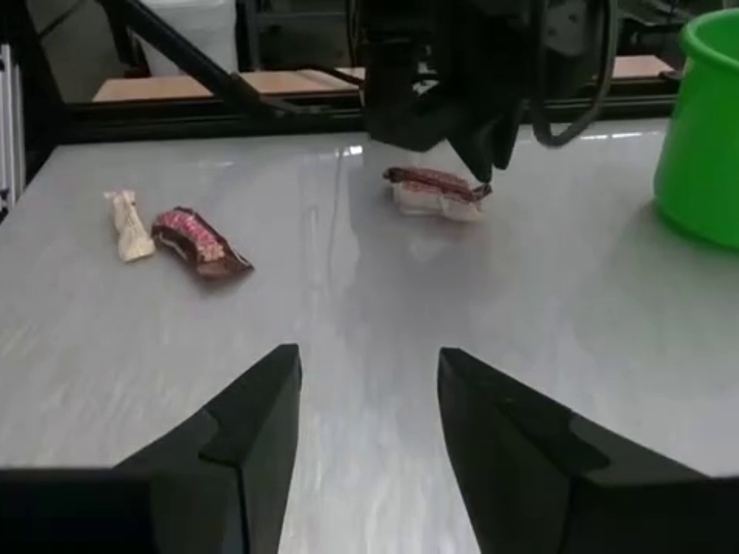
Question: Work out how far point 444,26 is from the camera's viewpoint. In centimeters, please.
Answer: The depth is 32.3 centimeters.

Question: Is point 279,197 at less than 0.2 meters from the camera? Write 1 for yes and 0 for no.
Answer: 0

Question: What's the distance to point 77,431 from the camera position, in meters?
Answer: I'd say 0.263 meters.

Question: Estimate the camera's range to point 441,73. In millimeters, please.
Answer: Estimated at 334 millimeters.

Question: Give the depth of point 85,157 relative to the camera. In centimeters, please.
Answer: Roughly 47.6 centimeters.

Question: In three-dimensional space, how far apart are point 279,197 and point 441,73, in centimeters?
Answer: The distance is about 17.5 centimeters.

